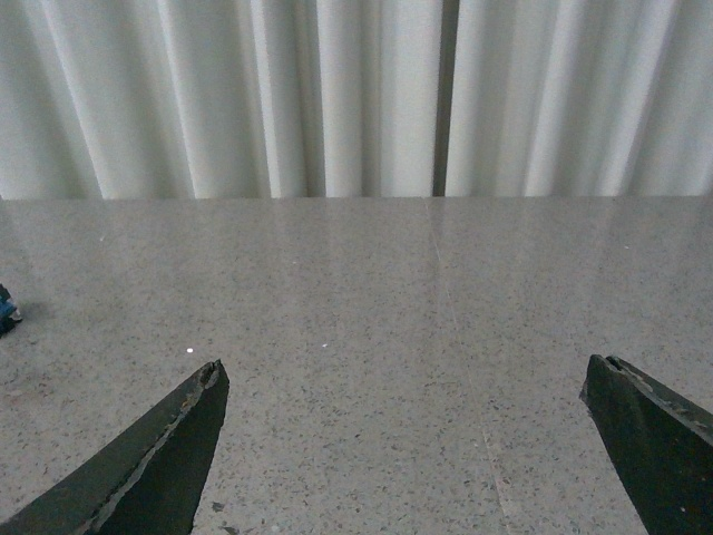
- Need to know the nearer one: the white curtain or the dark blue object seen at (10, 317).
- the dark blue object
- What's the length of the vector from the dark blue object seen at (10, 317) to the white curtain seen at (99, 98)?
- 36.1 centimetres
